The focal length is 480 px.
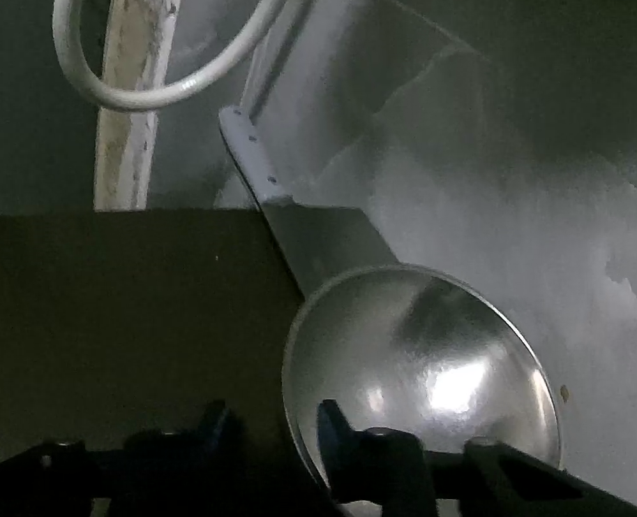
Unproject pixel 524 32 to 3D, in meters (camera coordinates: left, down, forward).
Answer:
(-0.110, -0.119, 0.213)

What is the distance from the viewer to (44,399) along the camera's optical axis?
165 millimetres

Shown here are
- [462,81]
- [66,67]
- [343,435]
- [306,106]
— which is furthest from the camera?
[306,106]

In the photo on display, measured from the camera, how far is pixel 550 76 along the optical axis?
0.204 m

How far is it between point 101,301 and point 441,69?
232 mm

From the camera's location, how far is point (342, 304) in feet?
0.670

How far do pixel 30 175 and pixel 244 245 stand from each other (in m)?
0.812

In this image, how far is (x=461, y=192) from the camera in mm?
264

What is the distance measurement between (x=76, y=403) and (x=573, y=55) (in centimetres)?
27.4

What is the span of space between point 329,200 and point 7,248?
0.243 m

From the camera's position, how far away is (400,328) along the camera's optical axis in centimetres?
21.4

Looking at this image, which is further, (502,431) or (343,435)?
(502,431)

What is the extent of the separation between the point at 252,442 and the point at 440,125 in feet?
0.676

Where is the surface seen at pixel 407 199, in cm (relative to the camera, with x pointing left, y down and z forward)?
(-5.8, -3.8, 30.3)

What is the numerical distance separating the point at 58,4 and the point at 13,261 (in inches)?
7.36

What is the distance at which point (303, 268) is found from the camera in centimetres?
26.9

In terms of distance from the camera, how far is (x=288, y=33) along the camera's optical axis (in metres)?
0.420

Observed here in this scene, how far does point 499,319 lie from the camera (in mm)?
215

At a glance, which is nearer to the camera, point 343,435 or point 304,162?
point 343,435

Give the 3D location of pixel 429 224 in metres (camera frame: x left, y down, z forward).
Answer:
(-0.068, -0.022, 0.286)

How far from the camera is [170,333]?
21.4 centimetres

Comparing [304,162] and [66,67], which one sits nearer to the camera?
[66,67]

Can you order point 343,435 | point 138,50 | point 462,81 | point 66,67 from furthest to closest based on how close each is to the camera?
point 138,50, point 66,67, point 462,81, point 343,435
